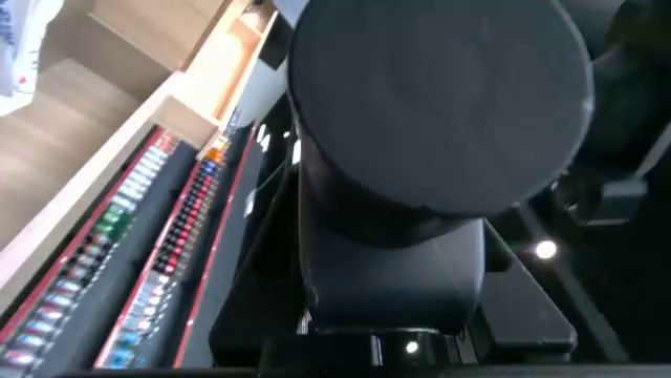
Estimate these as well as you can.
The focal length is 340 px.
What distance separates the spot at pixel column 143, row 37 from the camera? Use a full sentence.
Seen from the camera, the spot at pixel column 143, row 37 lies at a depth of 92.7 centimetres.

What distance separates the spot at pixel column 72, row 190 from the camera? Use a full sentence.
Seen from the camera, the spot at pixel column 72, row 190 lies at a depth of 51.8 centimetres.

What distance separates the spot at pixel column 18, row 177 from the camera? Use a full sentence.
Seen from the camera, the spot at pixel column 18, row 177 lies at a depth of 63.0 centimetres.

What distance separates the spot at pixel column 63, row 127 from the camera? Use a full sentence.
Seen from the camera, the spot at pixel column 63, row 127 lies at a depth of 76.7 centimetres.

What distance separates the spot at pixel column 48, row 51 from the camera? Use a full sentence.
Seen from the camera, the spot at pixel column 48, row 51 lies at a depth of 85.6 centimetres.

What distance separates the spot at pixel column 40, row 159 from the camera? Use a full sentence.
Seen from the camera, the spot at pixel column 40, row 159 lies at a depth of 69.0 centimetres.

